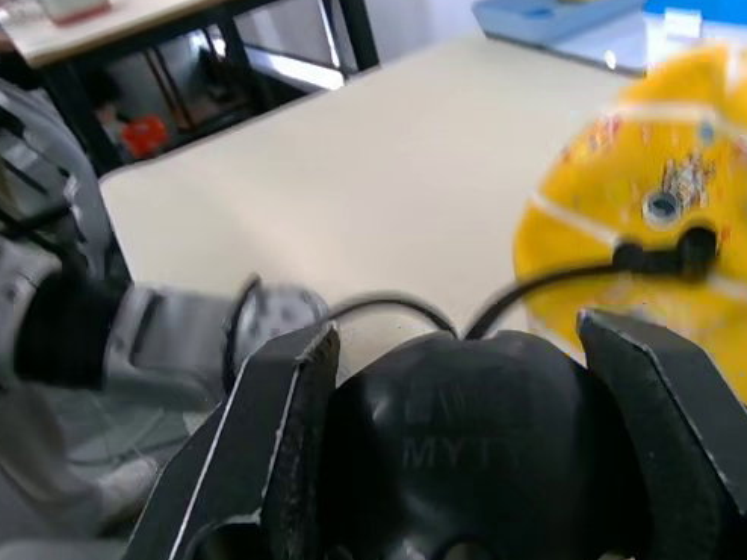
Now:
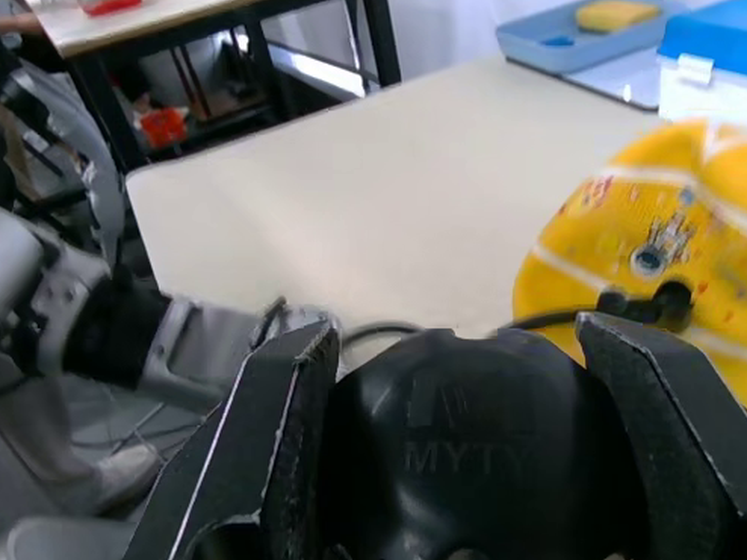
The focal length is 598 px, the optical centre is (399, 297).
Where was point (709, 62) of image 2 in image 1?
[697, 15]
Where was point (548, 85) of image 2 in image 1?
[530, 57]
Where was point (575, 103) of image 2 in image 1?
[560, 72]
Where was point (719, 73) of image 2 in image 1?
[708, 25]
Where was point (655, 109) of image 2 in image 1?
[643, 71]
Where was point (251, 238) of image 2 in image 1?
[232, 232]
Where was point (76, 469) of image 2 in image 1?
[74, 488]
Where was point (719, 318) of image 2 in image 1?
out of view
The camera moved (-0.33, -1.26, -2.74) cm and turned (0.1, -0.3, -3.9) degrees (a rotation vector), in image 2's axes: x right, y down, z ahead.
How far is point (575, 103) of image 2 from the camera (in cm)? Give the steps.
Match in image 1: (560, 72)
Lens distortion: small
Corrected for the turn = (560, 72) rotated by (-0.1, 0.3, 3.9) degrees = (578, 84)
Disparity in y = 84 − 103 = -19 px
Pixels from centre = 84 − 297 = -213 px
Depth = (focal length × move down − pixels from centre × move ahead) ÷ disparity = (598 × (-1.26) − (-213) × (-2.74)) ÷ (-19) = (-753.48 − 583.62) ÷ (-19) = -1337.1 ÷ (-19) = 70.4 cm
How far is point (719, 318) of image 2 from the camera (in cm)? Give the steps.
Match in image 1: out of view, so can't triangulate
Estimated depth ≈ 24.7 cm
